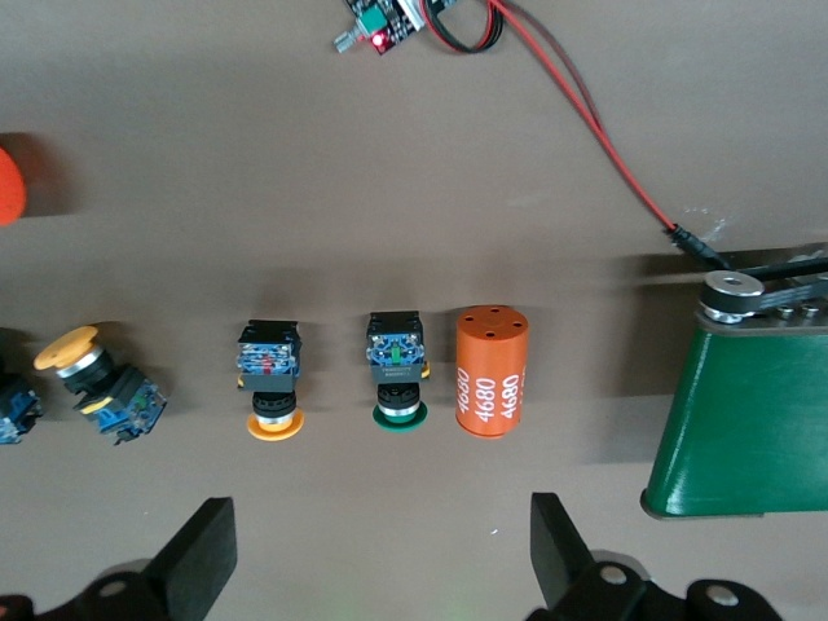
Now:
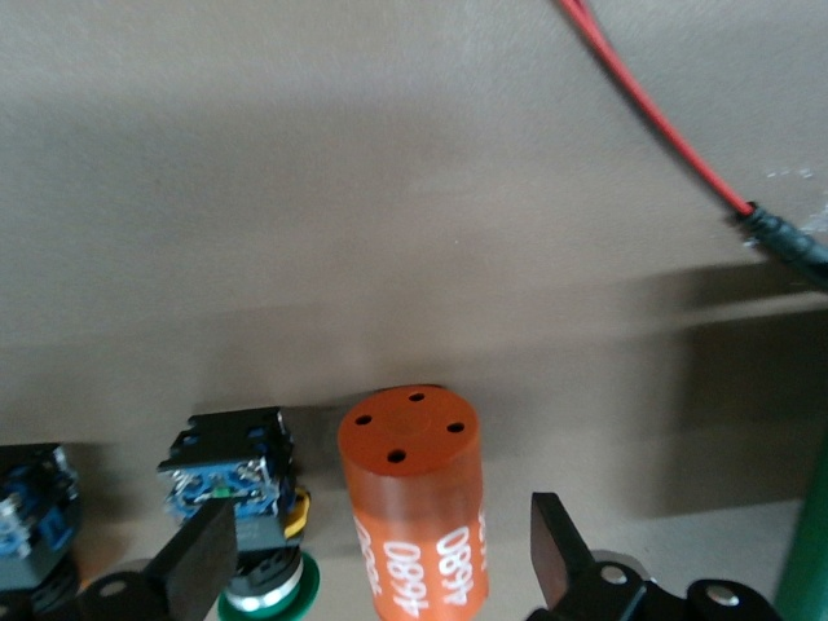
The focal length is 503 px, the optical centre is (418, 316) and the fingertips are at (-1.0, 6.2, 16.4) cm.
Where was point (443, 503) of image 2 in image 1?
[510, 359]
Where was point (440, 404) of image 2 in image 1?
[508, 314]
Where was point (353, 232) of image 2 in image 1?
[475, 223]
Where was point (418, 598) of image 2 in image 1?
[488, 410]
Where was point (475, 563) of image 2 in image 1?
[518, 397]
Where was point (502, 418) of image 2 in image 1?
[537, 327]
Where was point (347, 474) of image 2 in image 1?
[459, 346]
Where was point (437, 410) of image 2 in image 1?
[507, 316]
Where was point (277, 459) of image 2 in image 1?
[421, 336]
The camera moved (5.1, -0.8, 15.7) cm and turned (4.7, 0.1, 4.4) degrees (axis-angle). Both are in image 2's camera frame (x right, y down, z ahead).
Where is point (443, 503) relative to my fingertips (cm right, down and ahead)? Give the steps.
Same point in image 1: (510, 359)
Lens distortion: small
Corrected for the turn = (510, 359) rotated by (-4.7, -0.1, -4.4) degrees = (515, 394)
Disparity in y = 394 - 503 = -109 px
Pixels from centre = 394 - 316 = 78 px
Depth = (focal length * move down - pixels from centre * move ahead) / disparity = (503 * (-0.8) - 78 * 15.7) / (-109) = (-402.4 - 1224.6) / (-109) = -1627 / (-109) = 14.9 cm
Right of the camera = (x - centre x) * depth / focal length = (443 - 418) * 14.9 / 503 = 0.7 cm
Down from the camera = (y - centre y) * depth / focal length = (503 - 316) * 14.9 / 503 = 5.5 cm
Offset = (right, down, depth) - fingertips = (0.7, 5.5, 14.9) - (-1.0, 6.2, 16.4) = (1.7, -0.7, -1.5) cm
Would closing now pinch that exact spot? yes
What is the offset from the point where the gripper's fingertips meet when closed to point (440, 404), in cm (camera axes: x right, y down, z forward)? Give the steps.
Same point in image 1: (508, 314)
Lens distortion: small
Corrected for the turn = (508, 314) rotated by (-4.7, -0.1, -4.4) degrees = (508, 348)
Disparity in x = 508 - 440 = 68 px
Pixels from centre = 508 - 418 = 90 px
Depth = (focal length * move right - pixels from centre * move ahead) / disparity = (503 * 5.1 - 90 * 15.7) / 68 = (2565.3 - 1413) / 68 = 1152.3 / 68 = 16.9 cm
Right of the camera = (x - centre x) * depth / focal length = (440 - 418) * 16.9 / 503 = 0.7 cm
Down from the camera = (y - centre y) * depth / focal length = (404 - 316) * 16.9 / 503 = 3.0 cm
Offset = (right, down, depth) - fingertips = (0.7, 3.0, 16.9) - (-1.0, 6.2, 16.4) = (1.7, -3.2, 0.5) cm
Would closing now pinch that exact spot? no
